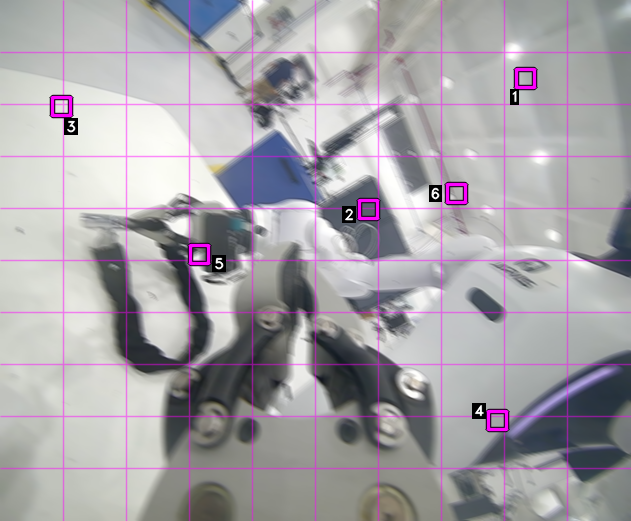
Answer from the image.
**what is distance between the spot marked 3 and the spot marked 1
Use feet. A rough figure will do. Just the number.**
20

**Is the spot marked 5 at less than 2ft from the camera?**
yes

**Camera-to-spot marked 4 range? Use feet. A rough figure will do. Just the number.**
1

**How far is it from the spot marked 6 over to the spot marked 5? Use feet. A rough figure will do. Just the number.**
26

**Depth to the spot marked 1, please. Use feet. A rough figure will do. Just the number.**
12

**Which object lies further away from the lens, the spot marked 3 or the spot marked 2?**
spot marked 2

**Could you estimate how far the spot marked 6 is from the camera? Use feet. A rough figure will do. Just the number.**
21

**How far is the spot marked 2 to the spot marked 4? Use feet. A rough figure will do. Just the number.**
13

